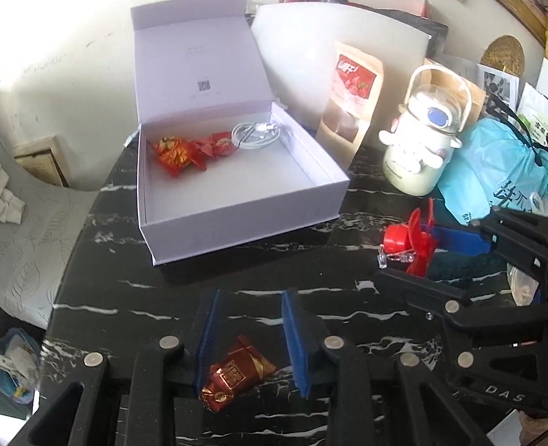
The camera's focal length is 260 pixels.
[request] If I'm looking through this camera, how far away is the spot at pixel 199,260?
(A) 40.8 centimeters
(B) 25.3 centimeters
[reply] B
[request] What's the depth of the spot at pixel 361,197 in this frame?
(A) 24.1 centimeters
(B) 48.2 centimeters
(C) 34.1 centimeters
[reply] C
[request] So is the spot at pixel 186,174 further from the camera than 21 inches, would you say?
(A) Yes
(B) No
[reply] B
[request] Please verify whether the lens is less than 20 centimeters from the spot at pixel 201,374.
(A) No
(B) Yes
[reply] B
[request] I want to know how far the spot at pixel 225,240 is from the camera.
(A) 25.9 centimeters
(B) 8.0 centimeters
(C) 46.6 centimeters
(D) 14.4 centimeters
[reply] A
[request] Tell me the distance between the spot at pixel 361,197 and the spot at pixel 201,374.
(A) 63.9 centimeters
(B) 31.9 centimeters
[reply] B
